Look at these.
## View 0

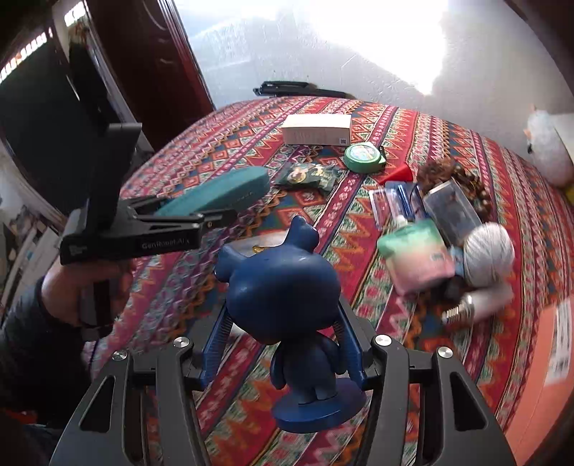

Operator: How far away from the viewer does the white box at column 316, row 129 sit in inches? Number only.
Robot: 12.7
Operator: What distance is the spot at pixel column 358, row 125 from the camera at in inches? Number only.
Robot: 14.5
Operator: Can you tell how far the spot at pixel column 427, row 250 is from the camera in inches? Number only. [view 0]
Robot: 7.4
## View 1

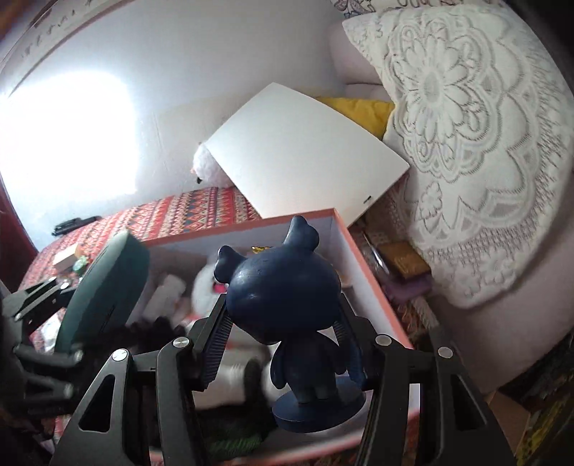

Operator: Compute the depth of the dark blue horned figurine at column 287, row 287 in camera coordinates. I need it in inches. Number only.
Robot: 3.6
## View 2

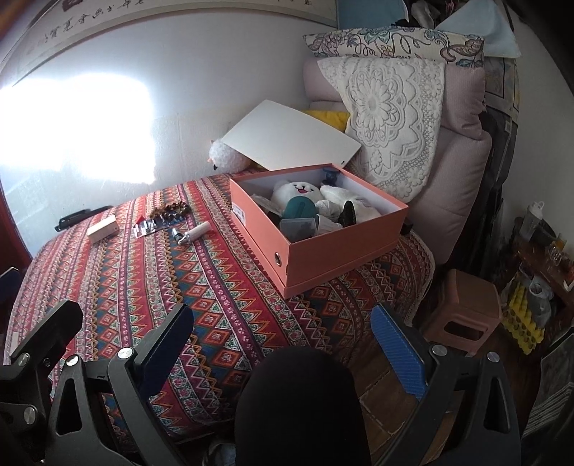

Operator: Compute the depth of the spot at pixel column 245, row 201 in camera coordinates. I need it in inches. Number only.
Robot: 18.6
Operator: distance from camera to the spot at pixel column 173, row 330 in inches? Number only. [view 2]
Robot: 3.3
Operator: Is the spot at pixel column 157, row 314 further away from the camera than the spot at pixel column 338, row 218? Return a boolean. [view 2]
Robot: false
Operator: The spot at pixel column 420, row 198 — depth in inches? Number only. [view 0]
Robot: 9.1
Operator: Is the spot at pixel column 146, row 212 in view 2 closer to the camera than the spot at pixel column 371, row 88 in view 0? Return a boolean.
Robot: false
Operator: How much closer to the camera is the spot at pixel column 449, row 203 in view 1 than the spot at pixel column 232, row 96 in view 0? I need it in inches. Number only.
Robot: 17.5
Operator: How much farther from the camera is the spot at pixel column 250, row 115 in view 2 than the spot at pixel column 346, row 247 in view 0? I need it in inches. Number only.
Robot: 25.5
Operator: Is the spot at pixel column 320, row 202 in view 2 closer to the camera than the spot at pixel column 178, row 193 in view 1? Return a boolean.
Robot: true
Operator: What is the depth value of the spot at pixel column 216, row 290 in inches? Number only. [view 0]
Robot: 9.1
